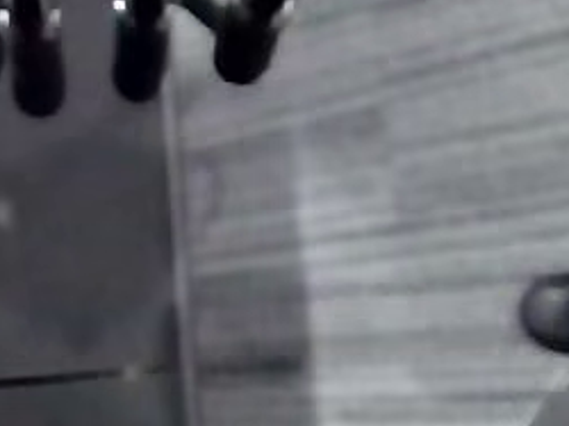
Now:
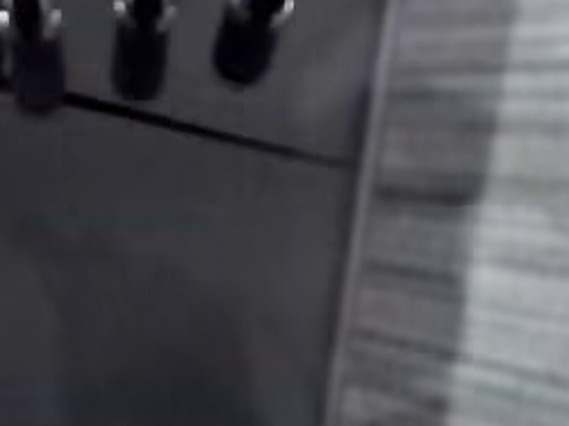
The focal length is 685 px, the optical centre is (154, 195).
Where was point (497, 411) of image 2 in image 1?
out of view
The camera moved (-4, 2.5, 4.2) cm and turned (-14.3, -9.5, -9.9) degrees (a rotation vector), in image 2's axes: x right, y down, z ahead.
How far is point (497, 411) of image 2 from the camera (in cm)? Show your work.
In image 1: out of view, so can't triangulate
Depth ≈ 57.1 cm
